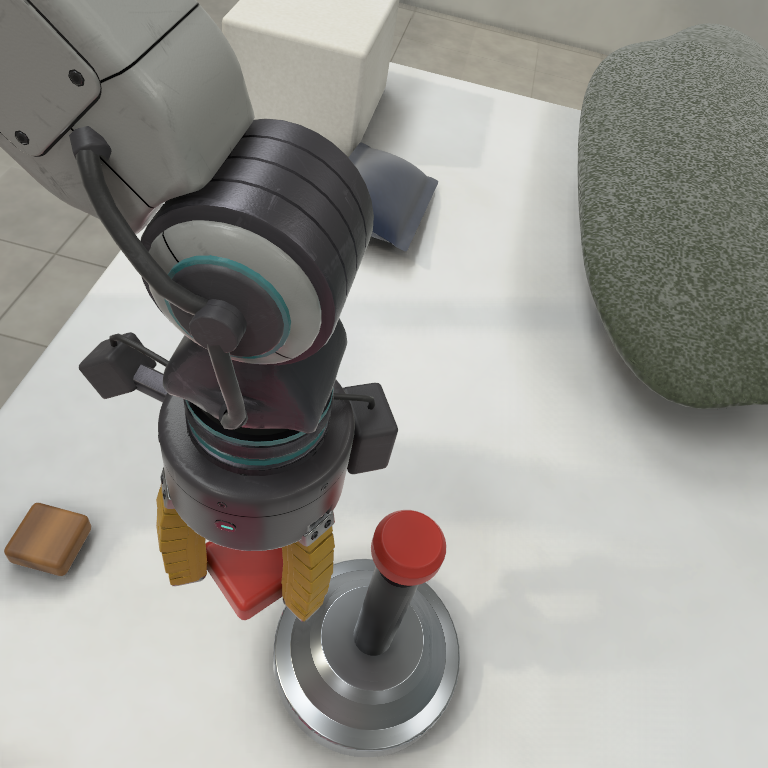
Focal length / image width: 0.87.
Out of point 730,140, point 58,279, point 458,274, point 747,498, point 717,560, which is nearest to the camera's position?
point 717,560

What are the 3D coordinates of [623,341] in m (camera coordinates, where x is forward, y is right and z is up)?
(0.722, 0.256, 0.046)

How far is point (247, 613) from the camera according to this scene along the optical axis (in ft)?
1.281

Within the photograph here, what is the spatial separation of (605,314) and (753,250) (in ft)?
0.713

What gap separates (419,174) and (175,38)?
80.9cm

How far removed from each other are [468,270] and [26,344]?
1192 mm

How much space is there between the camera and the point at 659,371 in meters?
0.702

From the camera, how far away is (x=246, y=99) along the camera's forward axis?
0.211 m

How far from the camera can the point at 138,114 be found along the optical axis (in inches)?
6.91

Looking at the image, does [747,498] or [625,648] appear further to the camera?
[747,498]

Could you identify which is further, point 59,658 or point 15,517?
point 15,517

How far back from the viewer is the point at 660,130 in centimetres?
97.2

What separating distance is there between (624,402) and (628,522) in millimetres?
159

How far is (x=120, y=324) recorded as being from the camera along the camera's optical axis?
0.739 metres

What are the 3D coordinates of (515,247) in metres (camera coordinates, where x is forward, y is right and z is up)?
(0.933, 0.182, 0.189)

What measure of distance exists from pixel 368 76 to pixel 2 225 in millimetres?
1353

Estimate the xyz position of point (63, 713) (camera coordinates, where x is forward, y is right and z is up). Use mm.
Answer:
(496, -236, -242)

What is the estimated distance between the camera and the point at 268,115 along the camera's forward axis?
3.203 ft

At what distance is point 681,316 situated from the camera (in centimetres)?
73.9

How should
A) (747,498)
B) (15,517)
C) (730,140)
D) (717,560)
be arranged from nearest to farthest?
1. (15,517)
2. (717,560)
3. (747,498)
4. (730,140)

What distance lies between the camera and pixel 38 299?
168.8cm

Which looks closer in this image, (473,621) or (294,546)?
(294,546)

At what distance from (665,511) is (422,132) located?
0.704 m
